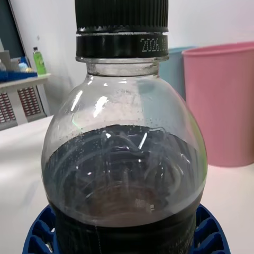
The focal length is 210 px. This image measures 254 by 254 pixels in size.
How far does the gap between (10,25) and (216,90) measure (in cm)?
308.4

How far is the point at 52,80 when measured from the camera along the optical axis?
2.09 metres

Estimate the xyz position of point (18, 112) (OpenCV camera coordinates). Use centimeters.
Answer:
(-83.2, -11.2, 157.6)

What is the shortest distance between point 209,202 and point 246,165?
13.4cm

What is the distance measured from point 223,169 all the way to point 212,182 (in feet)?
0.16

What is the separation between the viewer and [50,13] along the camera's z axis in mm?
1492

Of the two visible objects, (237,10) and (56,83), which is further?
(56,83)

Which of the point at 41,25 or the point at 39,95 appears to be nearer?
the point at 41,25

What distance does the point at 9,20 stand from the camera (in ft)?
8.59

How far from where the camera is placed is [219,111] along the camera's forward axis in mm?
374

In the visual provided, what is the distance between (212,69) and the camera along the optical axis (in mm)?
350

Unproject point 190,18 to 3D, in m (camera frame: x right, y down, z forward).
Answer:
(0.170, -0.293, 0.558)

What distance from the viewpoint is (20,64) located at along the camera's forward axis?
2234mm

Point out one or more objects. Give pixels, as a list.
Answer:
- bottle (125,169)

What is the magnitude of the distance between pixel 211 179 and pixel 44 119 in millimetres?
737

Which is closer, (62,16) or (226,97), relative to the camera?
(226,97)

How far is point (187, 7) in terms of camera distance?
21.81 inches

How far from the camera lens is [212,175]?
397 millimetres
